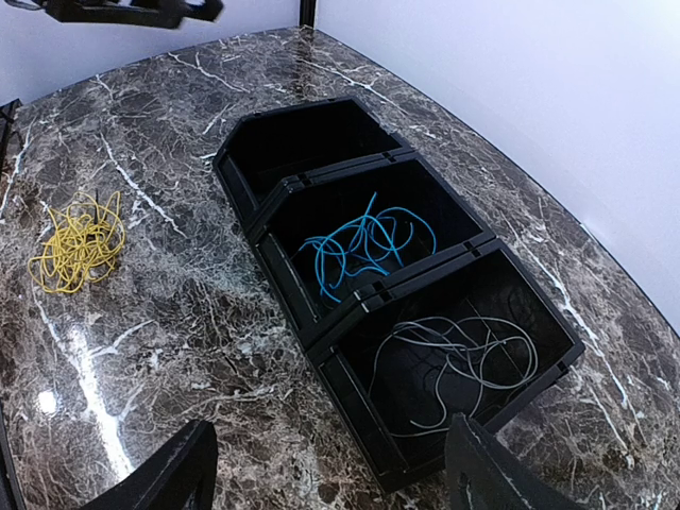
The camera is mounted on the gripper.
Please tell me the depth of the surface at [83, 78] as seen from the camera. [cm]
roughly 59.4 centimeters
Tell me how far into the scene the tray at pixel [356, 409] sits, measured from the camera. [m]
roughly 0.231 meters
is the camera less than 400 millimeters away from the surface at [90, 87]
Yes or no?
no
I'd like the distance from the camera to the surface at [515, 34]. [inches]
roughly 16.6 inches
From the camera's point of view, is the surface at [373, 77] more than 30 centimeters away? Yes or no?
yes
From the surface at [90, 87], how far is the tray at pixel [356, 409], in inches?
roughly 28.3 inches
